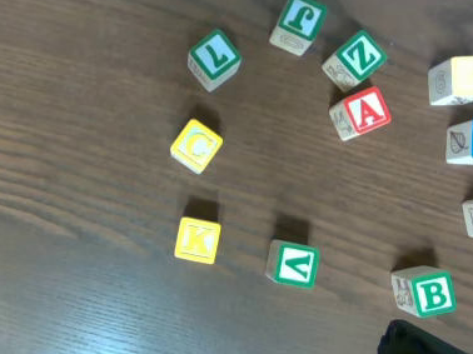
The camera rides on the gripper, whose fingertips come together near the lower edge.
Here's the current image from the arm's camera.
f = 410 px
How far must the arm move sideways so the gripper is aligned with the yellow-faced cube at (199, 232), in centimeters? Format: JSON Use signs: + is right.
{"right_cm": 1.5}
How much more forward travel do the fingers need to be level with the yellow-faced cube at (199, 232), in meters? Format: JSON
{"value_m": 0.191}
